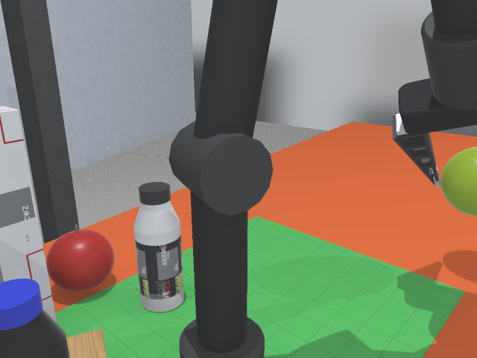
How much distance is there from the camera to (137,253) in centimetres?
40.2

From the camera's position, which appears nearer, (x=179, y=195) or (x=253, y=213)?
(x=253, y=213)

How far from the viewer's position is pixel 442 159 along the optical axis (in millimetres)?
936

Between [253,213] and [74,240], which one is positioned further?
[253,213]

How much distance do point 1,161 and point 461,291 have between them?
0.471 m

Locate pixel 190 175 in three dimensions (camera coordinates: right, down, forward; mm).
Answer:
(-31, -2, 259)

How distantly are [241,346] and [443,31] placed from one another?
281mm

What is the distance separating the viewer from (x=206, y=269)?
289 millimetres

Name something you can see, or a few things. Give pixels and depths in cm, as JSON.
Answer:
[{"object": "bottle", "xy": [159, 249], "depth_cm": 39.0}]

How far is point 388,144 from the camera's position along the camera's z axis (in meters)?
1.068

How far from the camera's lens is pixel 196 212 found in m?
0.281

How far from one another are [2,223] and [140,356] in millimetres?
162

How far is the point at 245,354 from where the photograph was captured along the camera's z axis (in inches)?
12.19

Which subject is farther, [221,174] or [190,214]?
[190,214]

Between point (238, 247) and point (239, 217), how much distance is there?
0.023 metres

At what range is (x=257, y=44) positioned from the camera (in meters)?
0.248

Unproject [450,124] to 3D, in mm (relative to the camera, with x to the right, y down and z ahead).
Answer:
(188, -48, 357)

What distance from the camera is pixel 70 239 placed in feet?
1.402
